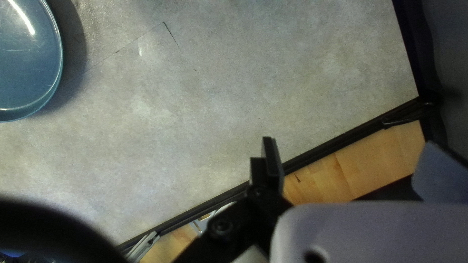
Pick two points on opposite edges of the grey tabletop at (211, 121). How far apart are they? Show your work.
Real span ≈ 58.4 cm
Opposite edges: (14, 121), (365, 121)
Span in the image = 365 - 14 = 351 px
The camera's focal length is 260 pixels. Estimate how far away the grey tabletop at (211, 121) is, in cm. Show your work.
Distance = focal length · real span / span in the image = 260 · 58.4 / 351 = 43.3 cm
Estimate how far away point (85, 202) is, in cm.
48.4
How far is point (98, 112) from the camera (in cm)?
41.9
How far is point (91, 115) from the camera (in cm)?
42.0
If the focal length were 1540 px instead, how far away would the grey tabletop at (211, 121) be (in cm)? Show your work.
Distance = focal length · real span / span in the image = 1540 · 58.4 / 351 = 256.2 cm
